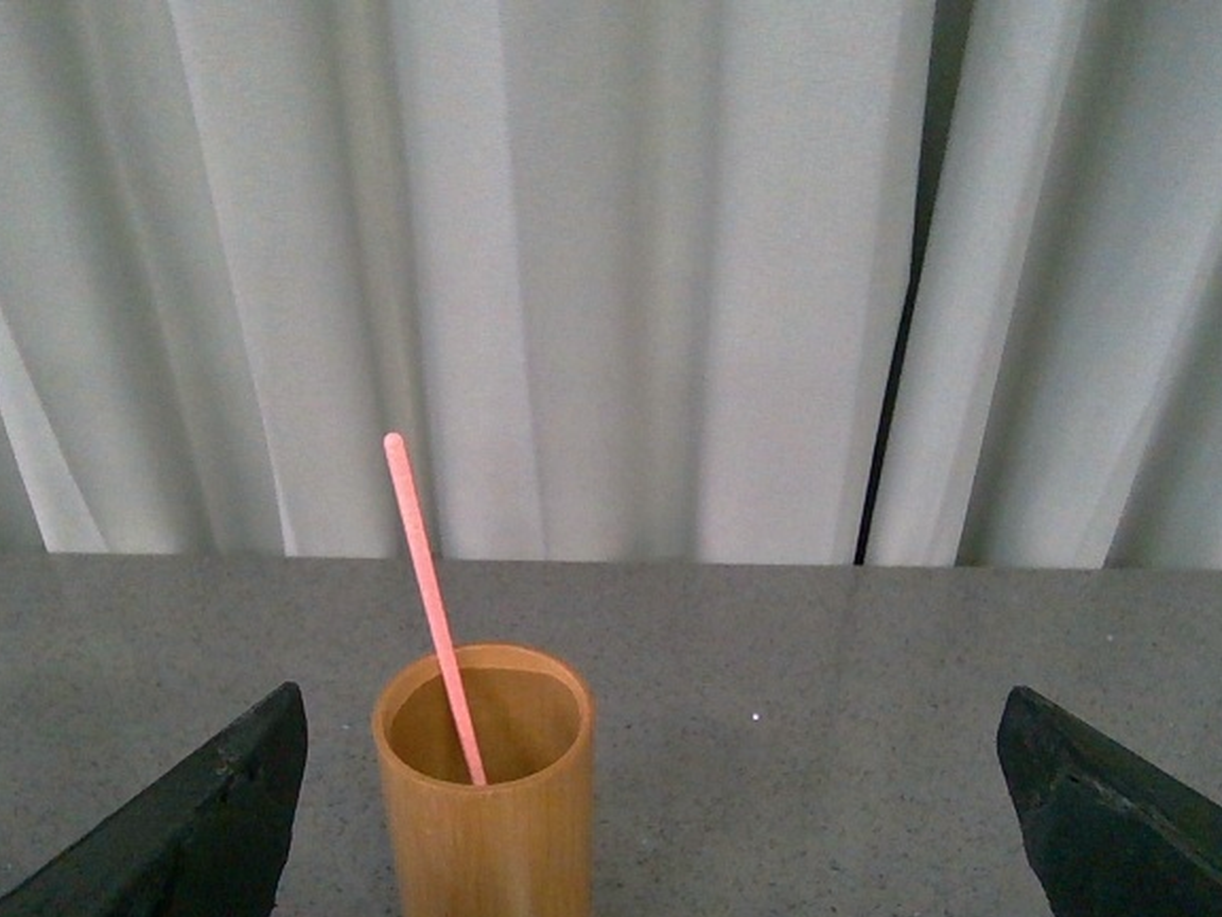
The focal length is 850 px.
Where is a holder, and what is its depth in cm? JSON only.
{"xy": [486, 848], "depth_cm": 28.7}
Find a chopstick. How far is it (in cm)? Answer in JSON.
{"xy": [431, 595], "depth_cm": 32.9}
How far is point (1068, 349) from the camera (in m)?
0.56
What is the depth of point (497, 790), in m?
0.28
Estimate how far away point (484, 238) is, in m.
0.51
